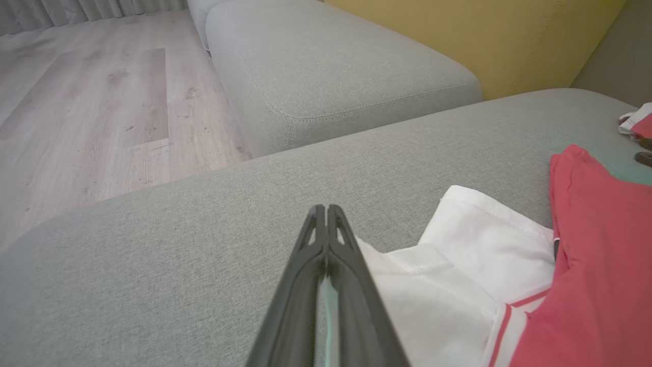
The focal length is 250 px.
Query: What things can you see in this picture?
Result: I can see a grey sofa with a yellow cushion or backrest, red and white clothing, a pale floor, a bit of curtain and a dark gripper.
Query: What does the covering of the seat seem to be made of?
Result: It seems to be made of woven fabric.
Query: Let me know the depth of the yellow backrest near (484, 35). A rough figure will do.
Result: about 24 inches
Query: Tell me how far into the scene point (444, 26) sits, measured from the camera. A rough figure will do.
Result: about 28 inches
Query: I'd like the distance from the camera to point (185, 102). A rough figure will do.
Result: about 46 inches
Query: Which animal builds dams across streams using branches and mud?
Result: The beaver builds dams from branches and mud.
Query: i need the depth for point (568, 244)
A rough figure will do.
Result: about 8 inches
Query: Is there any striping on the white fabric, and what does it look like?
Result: Yes, it has thin red stripes near where it meets the red cloth.
